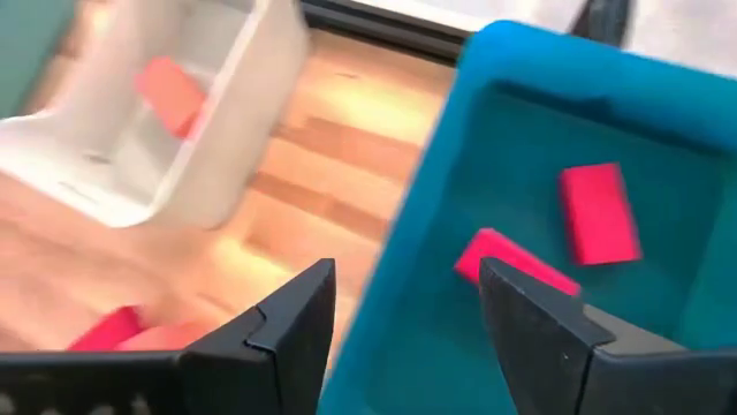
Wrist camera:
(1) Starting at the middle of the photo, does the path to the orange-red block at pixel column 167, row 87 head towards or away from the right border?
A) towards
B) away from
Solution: B
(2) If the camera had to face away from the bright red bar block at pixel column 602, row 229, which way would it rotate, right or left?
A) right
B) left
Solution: B
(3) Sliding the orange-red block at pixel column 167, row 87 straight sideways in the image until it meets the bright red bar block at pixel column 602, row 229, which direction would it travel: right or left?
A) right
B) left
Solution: A
